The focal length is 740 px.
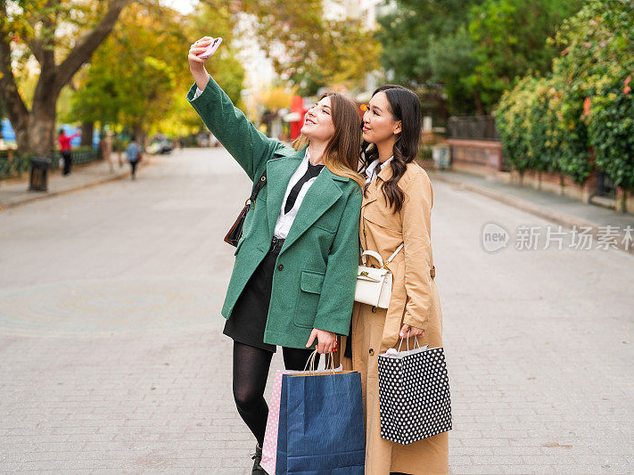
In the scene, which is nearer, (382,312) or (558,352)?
(382,312)

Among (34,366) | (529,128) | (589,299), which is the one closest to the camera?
(34,366)

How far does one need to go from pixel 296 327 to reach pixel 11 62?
27481 mm

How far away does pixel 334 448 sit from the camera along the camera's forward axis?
9.77 feet

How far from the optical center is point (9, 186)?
23950mm

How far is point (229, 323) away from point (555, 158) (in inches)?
679

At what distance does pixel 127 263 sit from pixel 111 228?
169 inches

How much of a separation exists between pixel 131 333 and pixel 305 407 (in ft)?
13.2

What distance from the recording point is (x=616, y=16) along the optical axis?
11108 mm

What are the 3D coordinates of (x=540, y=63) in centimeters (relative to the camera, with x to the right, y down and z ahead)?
(755, -587, 2493)

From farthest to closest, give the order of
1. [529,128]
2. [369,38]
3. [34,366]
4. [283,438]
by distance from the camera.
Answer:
1. [369,38]
2. [529,128]
3. [34,366]
4. [283,438]

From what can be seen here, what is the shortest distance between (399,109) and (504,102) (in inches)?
855

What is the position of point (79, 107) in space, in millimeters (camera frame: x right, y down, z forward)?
(-11180, -6137, 35040)

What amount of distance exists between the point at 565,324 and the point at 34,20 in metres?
22.4

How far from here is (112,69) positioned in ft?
110

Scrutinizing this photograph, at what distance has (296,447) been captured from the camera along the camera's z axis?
116 inches

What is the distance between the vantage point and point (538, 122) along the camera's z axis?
19884mm

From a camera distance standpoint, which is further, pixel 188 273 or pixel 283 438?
pixel 188 273

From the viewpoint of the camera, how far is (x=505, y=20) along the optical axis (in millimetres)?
24616

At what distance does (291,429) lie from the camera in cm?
293

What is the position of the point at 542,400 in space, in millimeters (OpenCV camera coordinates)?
(1492, 1079, 4889)

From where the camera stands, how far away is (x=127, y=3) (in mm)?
25419

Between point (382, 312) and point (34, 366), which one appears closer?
point (382, 312)
